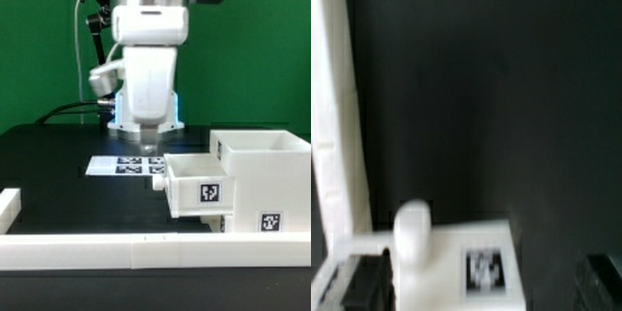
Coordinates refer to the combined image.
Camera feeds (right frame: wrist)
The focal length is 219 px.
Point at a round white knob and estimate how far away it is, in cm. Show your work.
Pixel: (411, 231)
Endpoints: (393, 233), (429, 233)
Apparent size = 429 - 393 = 36 px
Actual size ~ 1.8 cm
Depth = focal length * actual size / apparent size = 219 * 1.8 / 36 = 10.9 cm
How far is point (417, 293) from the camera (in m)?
0.11
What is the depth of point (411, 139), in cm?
18.0
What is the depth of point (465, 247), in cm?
12.5
